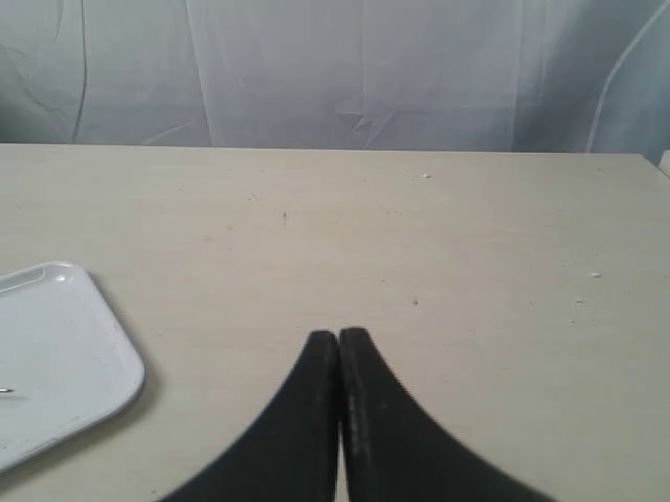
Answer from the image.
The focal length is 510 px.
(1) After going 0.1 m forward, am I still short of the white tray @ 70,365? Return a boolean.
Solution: True
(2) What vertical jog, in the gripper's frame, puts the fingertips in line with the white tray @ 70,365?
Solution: 0.137 m down
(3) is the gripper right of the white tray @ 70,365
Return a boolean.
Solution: True
